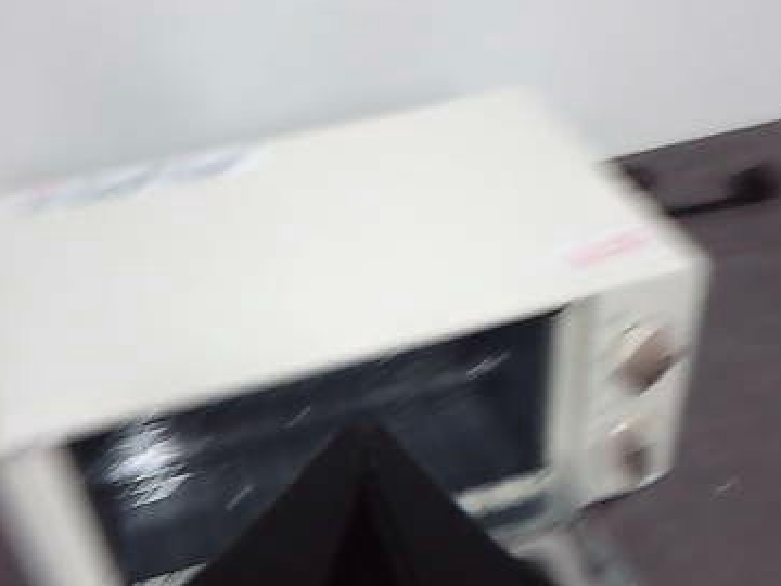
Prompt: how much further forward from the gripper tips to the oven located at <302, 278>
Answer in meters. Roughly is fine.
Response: About 0.37 m

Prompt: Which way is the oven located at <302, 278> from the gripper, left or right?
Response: Left

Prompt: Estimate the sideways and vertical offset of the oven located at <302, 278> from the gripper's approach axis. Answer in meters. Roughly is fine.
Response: 0.03 m left, then 0.12 m down

